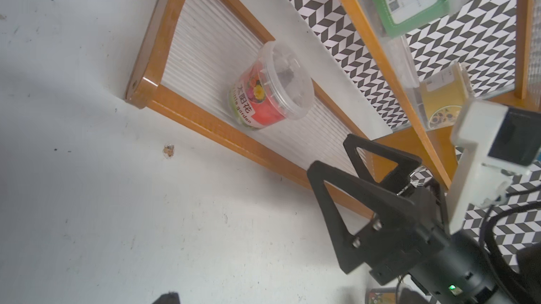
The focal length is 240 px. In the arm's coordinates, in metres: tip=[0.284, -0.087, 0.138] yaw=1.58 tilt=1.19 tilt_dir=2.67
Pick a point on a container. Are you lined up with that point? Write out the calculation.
Container: at (272, 91)
Spot straight below the gripper: (146, 299)
Error right in the picture ≈ 0.031 m
Error up in the picture ≈ 0.147 m
Picture right, in the arm's axes = (cos(yaw), sin(yaw)) = (cos(1.58), sin(1.58)) = (-0.009, 1.000)
Picture up, in the arm's axes = (-sin(yaw), cos(yaw)) = (-1.000, -0.009)
Move = error right × picture right + error up × picture up = 0.031 × (-0.009, 1.000) + 0.147 × (-1.000, -0.009) = (-0.147, 0.030) m
Target = tip + move = (0.284, -0.087) + (-0.147, 0.030) = (0.137, -0.057) m
Distance to move = √((-0.147)² + 0.030²) = 0.150 m
Lined up (within 0.02 m)? 0.150 ≥ 0.02, so no
